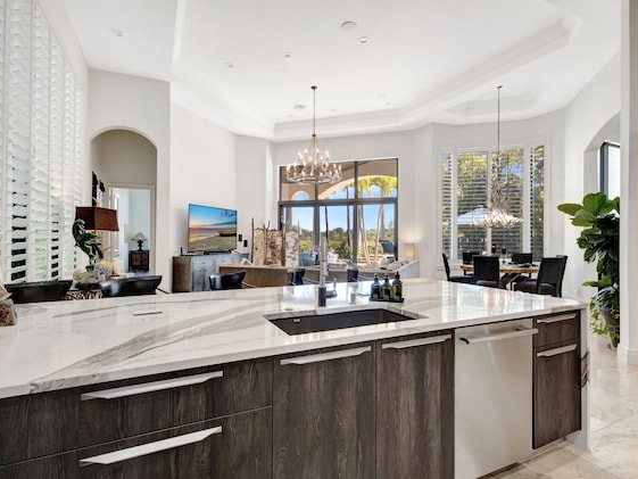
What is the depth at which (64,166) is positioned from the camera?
11.7 ft

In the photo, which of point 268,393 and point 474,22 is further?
point 474,22

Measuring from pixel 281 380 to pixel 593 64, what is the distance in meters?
6.19

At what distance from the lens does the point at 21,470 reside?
0.93 metres

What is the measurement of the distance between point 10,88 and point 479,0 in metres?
4.40

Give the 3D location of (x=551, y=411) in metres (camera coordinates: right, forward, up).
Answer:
(1.24, 1.92, -0.92)

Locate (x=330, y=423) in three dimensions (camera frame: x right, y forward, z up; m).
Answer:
(0.04, 1.35, -0.69)

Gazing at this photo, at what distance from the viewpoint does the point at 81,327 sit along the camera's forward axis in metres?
1.46

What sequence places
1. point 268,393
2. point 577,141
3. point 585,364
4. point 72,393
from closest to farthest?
point 72,393, point 268,393, point 585,364, point 577,141

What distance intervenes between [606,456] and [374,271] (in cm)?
356

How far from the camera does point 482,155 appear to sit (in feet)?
24.9

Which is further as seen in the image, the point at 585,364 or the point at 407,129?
the point at 407,129

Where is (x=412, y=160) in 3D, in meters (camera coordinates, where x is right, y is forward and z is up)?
(2.10, 8.07, 1.76)

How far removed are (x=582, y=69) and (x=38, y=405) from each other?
6.87 m

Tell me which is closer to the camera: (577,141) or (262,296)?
(262,296)

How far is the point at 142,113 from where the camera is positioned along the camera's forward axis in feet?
17.1

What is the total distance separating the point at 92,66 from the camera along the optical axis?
4.79 meters

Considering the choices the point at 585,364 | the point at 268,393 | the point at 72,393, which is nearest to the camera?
the point at 72,393

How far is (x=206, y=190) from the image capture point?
293 inches

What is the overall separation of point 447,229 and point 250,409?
23.7 feet

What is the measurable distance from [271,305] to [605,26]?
499cm

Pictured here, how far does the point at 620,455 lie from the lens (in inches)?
80.1

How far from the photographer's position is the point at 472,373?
66.2 inches
